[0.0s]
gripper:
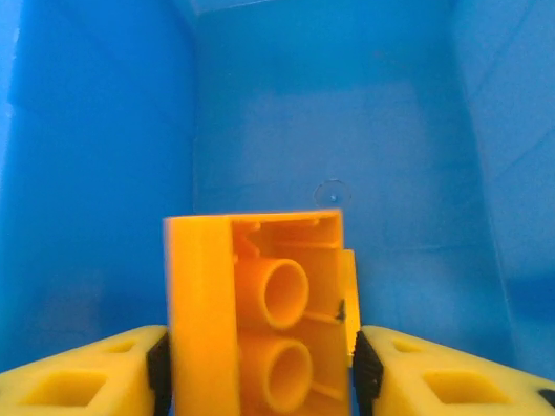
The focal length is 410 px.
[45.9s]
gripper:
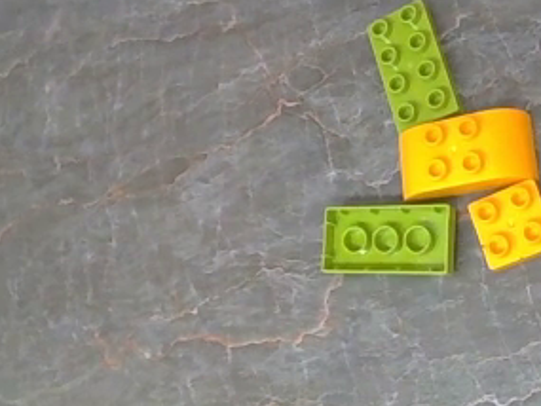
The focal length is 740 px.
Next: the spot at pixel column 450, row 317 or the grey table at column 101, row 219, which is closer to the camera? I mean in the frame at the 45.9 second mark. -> The spot at pixel column 450, row 317.
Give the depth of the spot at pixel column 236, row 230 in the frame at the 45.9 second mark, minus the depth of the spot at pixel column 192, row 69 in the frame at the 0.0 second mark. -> 202 mm.
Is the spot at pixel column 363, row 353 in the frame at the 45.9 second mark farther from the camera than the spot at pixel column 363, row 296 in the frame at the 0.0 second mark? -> Yes.
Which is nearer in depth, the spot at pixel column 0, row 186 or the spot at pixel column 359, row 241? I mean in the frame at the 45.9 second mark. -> The spot at pixel column 359, row 241.
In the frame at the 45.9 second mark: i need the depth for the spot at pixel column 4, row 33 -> 556 mm.
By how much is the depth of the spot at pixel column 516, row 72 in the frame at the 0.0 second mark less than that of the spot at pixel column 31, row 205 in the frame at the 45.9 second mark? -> 369 mm.
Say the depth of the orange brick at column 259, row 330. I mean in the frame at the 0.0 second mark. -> 92 mm.
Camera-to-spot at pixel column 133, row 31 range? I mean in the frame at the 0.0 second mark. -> 148 mm.
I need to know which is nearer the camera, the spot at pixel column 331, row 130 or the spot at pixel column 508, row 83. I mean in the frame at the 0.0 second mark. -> The spot at pixel column 508, row 83.
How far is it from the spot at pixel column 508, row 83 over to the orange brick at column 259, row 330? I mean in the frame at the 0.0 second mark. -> 119 mm.
